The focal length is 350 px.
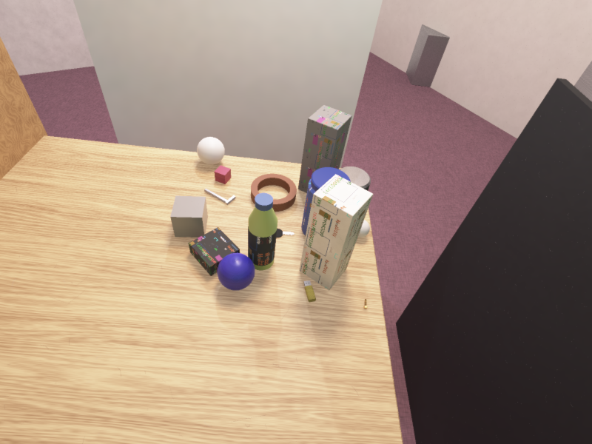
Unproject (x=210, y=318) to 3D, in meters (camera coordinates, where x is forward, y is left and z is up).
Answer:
(0.590, 0.146, -0.165)

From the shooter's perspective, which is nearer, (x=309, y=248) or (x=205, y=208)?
(x=309, y=248)

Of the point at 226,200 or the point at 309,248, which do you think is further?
the point at 226,200

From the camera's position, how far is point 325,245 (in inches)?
22.95

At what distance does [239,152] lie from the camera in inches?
52.01

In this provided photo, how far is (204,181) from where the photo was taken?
0.826 m

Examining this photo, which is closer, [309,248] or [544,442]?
[309,248]

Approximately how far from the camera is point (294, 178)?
0.868m

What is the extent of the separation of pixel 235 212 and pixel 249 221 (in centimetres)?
18.6

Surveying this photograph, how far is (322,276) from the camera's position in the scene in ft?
2.098

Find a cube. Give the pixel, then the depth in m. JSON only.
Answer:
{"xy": [223, 175], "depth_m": 0.808}

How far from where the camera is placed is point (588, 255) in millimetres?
620

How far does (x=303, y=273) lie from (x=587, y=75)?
2.070 m

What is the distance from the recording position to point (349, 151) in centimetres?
241.8

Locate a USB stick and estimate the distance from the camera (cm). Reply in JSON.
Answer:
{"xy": [309, 291], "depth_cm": 63.5}

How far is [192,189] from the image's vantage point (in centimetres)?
80.2

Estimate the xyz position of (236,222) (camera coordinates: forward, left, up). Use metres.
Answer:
(0.747, 0.128, -0.001)

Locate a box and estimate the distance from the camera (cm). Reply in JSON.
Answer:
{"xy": [212, 249], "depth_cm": 65.2}

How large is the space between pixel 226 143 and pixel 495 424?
45.94 inches

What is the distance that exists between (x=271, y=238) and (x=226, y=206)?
21.4 centimetres
